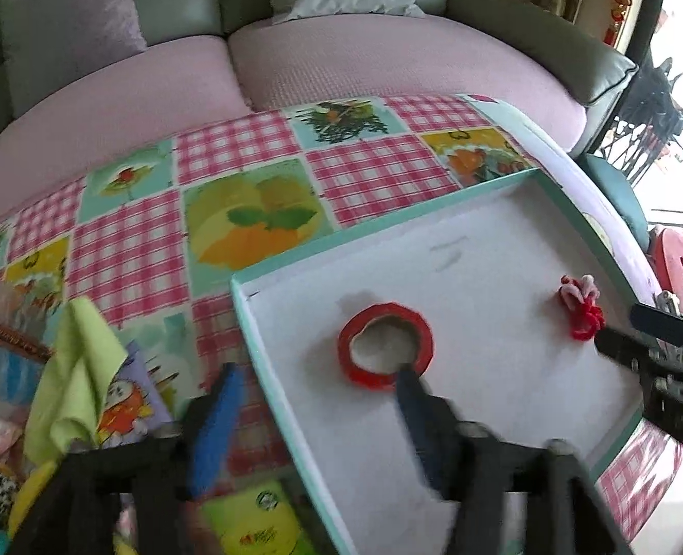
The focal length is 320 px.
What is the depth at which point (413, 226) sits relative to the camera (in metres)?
0.228

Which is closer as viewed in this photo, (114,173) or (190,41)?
(114,173)

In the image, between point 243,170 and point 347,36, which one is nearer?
point 243,170

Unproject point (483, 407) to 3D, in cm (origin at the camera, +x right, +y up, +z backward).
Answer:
(9.2, -8.1, -17.6)

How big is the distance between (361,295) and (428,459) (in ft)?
0.458

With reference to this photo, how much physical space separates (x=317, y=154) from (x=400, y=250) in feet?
0.432

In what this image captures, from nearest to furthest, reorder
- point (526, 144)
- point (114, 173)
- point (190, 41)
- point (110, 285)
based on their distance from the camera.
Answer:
point (110, 285), point (114, 173), point (526, 144), point (190, 41)

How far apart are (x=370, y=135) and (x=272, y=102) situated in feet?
0.579

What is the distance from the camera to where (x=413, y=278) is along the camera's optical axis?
219mm

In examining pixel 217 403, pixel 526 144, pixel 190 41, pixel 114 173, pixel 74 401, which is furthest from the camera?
pixel 190 41

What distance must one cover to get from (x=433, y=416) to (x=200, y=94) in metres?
0.482

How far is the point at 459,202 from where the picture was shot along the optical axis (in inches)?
9.22

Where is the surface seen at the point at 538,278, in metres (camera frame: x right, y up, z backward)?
(0.162, 0.000, -0.224)

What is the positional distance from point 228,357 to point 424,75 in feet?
1.577

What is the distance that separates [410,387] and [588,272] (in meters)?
0.248

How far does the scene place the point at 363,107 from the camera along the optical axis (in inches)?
13.09

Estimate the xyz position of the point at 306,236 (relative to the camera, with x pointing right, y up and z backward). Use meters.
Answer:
(-0.026, 0.031, -0.238)

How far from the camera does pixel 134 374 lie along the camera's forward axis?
16.3cm

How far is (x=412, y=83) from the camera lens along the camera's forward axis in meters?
0.400

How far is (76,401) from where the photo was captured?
0.115 meters

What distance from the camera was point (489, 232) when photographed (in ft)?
0.794

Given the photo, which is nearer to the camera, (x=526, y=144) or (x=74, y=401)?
(x=74, y=401)

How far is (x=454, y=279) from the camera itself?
0.219m
